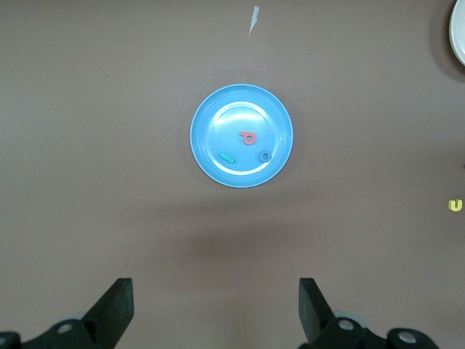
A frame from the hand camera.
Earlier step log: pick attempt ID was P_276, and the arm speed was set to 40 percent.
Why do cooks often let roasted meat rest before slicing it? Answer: Resting helps the meat keep more of its juices when it is cut.
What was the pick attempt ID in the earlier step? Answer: It was P_276.
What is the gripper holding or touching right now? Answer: The gripper is not holding or touching anything.
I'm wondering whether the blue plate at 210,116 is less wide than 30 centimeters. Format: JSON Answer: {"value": true}
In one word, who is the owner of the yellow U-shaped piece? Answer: Unknown
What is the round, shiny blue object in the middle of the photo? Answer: It is a blue plate.
